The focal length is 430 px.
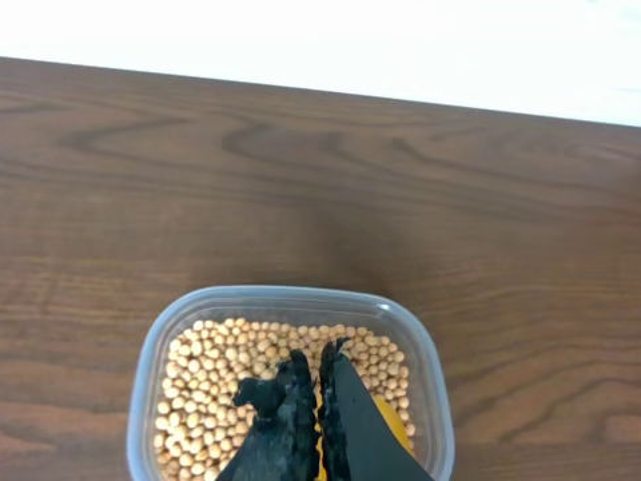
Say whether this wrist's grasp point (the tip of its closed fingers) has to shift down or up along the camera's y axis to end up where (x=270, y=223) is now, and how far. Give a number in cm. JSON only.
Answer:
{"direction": "up", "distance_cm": 4.8}

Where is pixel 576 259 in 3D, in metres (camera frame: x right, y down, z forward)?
(0.236, 0.018, 0.408)

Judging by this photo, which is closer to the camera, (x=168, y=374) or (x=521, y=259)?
(x=168, y=374)

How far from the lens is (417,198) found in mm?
411

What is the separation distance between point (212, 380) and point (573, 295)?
0.320 metres

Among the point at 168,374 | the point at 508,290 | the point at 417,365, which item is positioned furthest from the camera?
the point at 508,290

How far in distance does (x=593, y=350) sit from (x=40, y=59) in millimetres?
568

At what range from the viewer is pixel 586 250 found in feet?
1.371

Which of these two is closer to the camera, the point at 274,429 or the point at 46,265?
the point at 274,429

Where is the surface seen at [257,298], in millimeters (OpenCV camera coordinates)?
(-36, 33, 245)

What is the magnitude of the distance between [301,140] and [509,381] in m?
0.275

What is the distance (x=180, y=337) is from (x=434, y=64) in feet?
1.240

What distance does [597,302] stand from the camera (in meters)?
0.385

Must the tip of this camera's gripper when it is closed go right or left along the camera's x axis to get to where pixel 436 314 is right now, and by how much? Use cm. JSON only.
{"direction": "right", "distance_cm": 9.5}

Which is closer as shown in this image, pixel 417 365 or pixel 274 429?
pixel 274 429

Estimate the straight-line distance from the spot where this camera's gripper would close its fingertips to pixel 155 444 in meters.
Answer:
0.144

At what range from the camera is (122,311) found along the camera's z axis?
0.973 ft

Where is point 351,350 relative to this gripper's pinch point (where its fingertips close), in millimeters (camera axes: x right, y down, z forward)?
(23, 32, 166)

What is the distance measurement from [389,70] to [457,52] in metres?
0.070

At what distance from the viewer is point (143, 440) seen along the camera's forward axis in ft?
0.647

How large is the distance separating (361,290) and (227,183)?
0.484 ft

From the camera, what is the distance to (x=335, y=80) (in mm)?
462

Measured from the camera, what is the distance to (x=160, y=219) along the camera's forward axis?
34.3 centimetres

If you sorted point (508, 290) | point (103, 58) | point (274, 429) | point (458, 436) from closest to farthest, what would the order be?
point (274, 429)
point (458, 436)
point (508, 290)
point (103, 58)

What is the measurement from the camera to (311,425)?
0.229 ft

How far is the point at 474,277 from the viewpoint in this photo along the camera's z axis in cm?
37.4

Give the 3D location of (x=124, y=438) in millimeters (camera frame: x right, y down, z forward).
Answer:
(-118, 119, 255)
